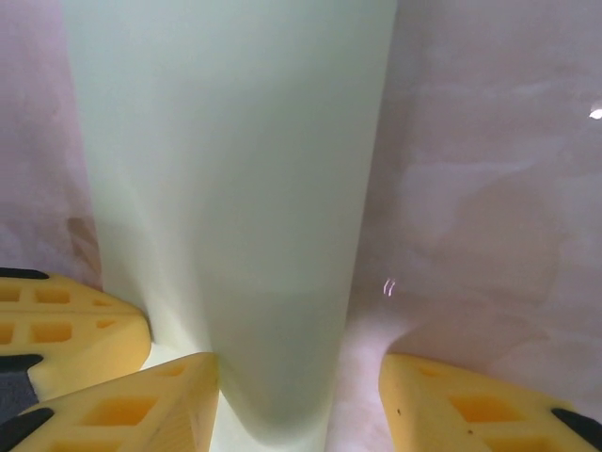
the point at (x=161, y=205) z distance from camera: 10 cm.
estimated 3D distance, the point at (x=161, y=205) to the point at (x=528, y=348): 9 cm.
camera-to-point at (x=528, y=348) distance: 7 cm.
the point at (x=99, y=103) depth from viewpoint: 10 cm.
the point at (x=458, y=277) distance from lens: 7 cm.
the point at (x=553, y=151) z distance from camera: 6 cm.
